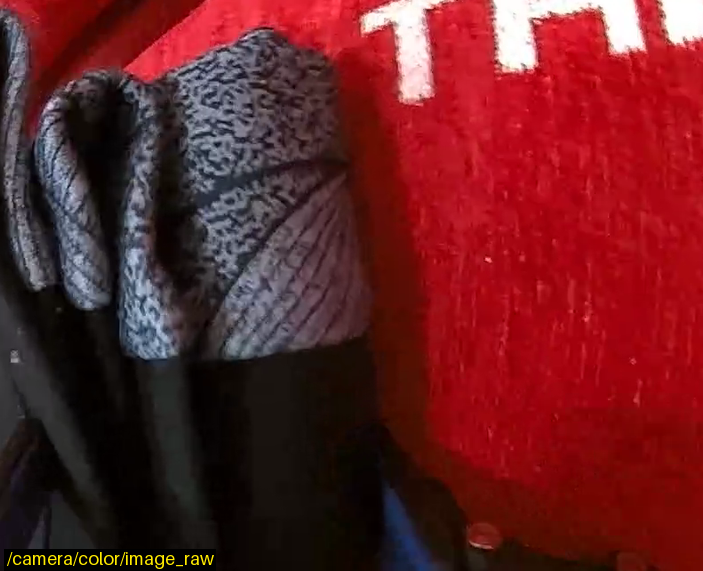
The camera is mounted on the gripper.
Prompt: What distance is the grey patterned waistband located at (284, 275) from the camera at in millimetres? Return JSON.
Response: {"answer_mm": 98}

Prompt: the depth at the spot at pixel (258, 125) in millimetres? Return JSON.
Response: {"answer_mm": 95}

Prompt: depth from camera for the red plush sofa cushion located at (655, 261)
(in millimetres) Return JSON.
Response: {"answer_mm": 85}

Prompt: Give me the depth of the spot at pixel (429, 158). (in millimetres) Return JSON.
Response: {"answer_mm": 110}

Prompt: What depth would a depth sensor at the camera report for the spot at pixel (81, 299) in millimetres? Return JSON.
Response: {"answer_mm": 92}

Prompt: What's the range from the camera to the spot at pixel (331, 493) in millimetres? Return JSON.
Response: {"answer_mm": 102}

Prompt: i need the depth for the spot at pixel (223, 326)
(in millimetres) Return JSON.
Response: {"answer_mm": 97}

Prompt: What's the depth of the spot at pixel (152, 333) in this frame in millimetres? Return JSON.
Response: {"answer_mm": 92}

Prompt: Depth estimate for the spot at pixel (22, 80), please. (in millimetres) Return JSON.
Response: {"answer_mm": 85}

